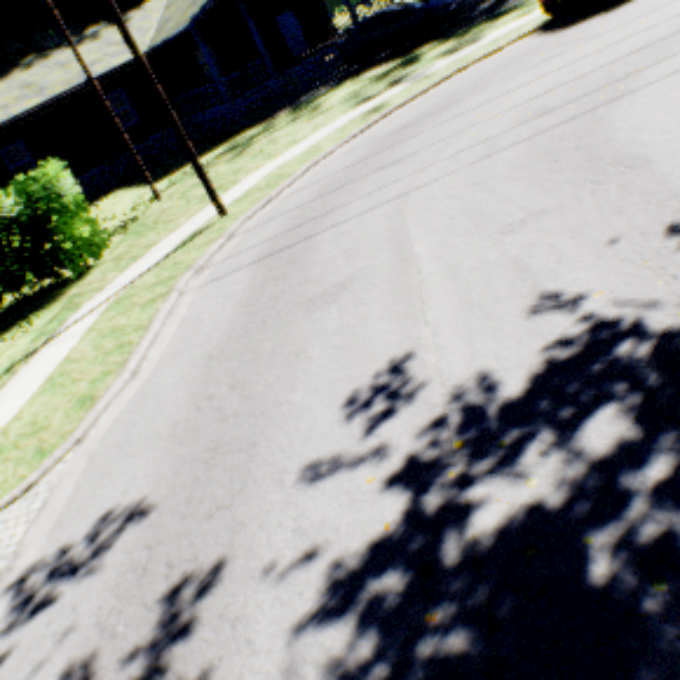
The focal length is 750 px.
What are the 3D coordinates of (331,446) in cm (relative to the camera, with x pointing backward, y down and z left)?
(-690, 91, 9)

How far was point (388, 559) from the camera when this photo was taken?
5.40 meters

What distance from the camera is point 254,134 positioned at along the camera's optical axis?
26.6 metres

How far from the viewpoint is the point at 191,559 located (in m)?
6.40

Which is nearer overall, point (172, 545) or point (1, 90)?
point (172, 545)

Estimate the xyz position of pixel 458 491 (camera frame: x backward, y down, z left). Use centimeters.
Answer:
(-567, 106, -85)

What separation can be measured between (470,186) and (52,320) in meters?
9.14

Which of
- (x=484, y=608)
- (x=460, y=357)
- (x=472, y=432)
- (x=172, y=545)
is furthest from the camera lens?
(x=460, y=357)

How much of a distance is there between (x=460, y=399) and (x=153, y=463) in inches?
137

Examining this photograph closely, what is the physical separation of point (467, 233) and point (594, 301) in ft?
9.76

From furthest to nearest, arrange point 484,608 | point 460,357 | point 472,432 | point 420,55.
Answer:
point 420,55
point 460,357
point 472,432
point 484,608

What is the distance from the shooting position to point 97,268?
17870 mm

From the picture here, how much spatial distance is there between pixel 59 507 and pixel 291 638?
13.4 ft

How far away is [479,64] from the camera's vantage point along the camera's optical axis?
19.1 metres

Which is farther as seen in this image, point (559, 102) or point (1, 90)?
point (1, 90)

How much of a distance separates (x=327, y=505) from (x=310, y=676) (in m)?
1.54

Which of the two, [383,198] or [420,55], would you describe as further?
[420,55]

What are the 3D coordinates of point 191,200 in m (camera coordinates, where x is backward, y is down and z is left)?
(-20.16, -3.91, 4.12)

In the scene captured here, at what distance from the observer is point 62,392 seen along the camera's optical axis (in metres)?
11.2

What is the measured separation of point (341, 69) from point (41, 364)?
22083 millimetres

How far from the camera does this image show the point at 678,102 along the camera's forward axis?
10325 millimetres

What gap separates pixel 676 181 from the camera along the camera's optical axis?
27.4 ft

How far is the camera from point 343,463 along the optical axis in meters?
6.60
